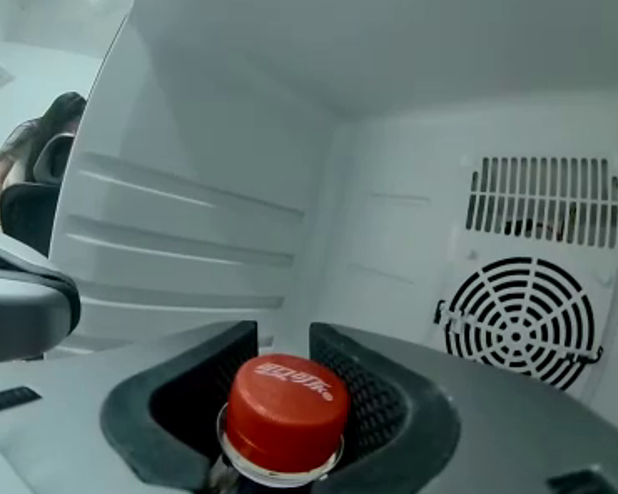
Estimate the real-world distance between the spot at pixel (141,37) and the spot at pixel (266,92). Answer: Best guess: 10.8 cm.
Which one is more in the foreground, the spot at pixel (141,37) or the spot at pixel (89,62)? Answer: The spot at pixel (141,37) is nearer the lens.
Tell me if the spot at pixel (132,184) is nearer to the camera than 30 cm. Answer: Yes
